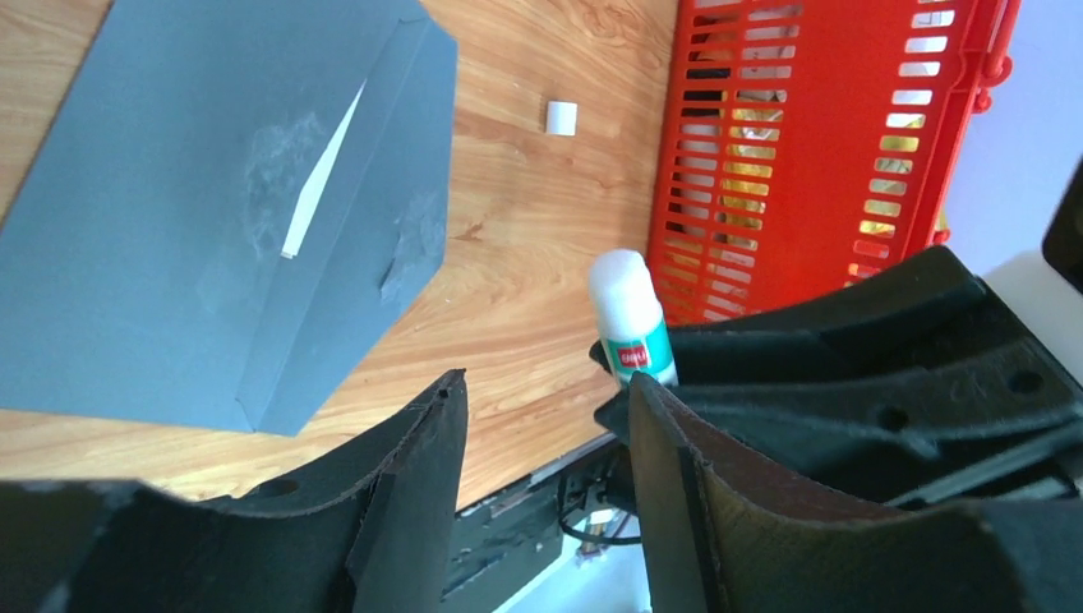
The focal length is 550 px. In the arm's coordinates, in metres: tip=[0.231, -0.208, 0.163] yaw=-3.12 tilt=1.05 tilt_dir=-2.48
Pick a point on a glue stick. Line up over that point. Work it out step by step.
Glue stick: at (634, 331)
Where the gripper would land: (250, 275)
Error right in the image ≈ 0.019 m
Error up in the image ≈ 0.011 m, after correcting for the viewing angle (in raw pixels, the point is below the landing spot)
Image right, in the arm's axes = (cos(yaw), sin(yaw)) = (cos(-3.12), sin(-3.12)) = (-1.000, -0.022)
Image up, in the arm's axes = (-sin(yaw), cos(yaw)) = (0.022, -1.000)
Move = error right × image right + error up × image up = 0.019 × (-1.000, -0.022) + 0.011 × (0.022, -1.000) = (-0.019, -0.011) m
Goal = tip + move = (0.231, -0.208) + (-0.019, -0.011) = (0.212, -0.219) m
Distance to move = √((-0.019)² + (-0.011)²) = 0.022 m
Already lined up (within 0.02 m)? 0.022 ≥ 0.02, so no
